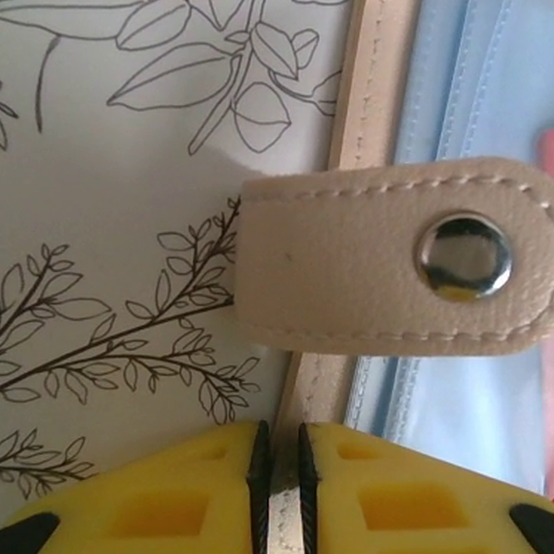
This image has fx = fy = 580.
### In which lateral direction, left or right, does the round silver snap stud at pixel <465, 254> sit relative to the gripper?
right

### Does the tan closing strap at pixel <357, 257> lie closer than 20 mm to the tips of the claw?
No.

